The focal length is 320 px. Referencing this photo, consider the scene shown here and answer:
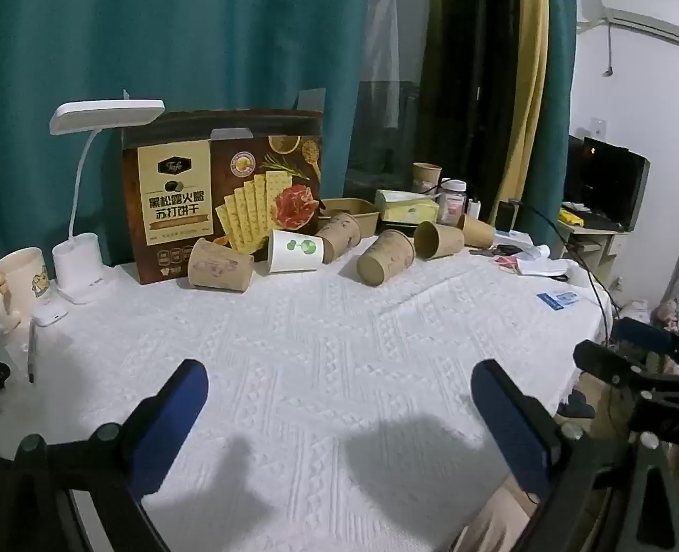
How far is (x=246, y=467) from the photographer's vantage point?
0.226 metres

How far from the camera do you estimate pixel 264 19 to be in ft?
1.514

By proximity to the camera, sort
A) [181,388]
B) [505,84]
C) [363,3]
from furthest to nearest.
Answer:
[505,84] → [363,3] → [181,388]

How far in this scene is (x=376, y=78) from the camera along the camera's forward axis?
54.83 inches

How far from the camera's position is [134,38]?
1.107ft

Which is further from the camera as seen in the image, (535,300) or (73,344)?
(535,300)

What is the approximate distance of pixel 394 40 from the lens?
126.2 cm

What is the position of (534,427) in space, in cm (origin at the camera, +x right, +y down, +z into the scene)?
(5.1, 4.0, 6.7)

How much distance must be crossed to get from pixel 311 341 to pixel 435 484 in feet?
0.724

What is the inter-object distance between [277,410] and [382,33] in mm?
1693

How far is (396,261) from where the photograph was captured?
505 millimetres

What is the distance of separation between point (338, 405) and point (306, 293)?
21.3 centimetres

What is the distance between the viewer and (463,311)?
0.463 metres

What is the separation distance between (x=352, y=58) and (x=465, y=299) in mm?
502

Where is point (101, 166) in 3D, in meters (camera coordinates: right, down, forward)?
(-0.417, -0.189, 0.426)

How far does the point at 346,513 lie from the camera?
0.652 feet

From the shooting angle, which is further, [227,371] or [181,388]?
[227,371]

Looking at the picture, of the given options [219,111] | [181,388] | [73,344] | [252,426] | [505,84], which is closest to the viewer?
[181,388]

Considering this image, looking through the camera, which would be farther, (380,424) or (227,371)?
(227,371)

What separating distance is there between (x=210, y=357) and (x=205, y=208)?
0.789ft

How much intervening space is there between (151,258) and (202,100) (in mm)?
292

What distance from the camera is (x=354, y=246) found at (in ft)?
1.980

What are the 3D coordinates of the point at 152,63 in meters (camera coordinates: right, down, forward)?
(-0.312, -0.353, 0.383)
